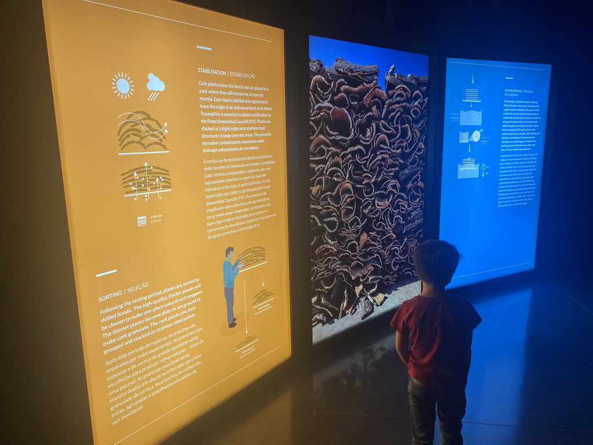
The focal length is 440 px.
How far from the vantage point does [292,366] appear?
11.8ft

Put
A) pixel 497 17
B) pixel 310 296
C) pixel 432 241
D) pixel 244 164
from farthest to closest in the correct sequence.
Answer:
pixel 497 17, pixel 310 296, pixel 244 164, pixel 432 241

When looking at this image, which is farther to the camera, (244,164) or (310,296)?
(310,296)

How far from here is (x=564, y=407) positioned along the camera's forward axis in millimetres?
3068

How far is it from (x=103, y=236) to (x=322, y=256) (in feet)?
6.29

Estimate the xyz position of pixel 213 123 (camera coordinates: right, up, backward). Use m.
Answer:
(-0.49, 0.59, -2.66)

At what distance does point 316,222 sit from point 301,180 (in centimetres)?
40

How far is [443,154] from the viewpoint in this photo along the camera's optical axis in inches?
182

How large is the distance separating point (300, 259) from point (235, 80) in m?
1.44

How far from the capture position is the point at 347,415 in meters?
3.03

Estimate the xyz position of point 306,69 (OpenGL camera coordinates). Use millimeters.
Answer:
(75, 1125, -3281)

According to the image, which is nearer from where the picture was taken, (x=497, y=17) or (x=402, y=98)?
(x=402, y=98)

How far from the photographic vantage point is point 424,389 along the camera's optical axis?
2.13m

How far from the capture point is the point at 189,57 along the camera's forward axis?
8.14ft

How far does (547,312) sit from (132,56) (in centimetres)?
458

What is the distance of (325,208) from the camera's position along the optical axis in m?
3.62

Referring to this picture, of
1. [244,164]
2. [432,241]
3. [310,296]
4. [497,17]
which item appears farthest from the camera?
[497,17]

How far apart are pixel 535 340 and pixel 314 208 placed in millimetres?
2402

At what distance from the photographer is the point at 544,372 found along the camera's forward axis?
3.52 meters

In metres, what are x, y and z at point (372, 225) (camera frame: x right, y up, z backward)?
(0.68, -0.02, -4.02)

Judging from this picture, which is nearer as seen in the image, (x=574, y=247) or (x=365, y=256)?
(x=365, y=256)

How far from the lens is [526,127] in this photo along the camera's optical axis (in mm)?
5180

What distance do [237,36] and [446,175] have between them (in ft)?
9.25
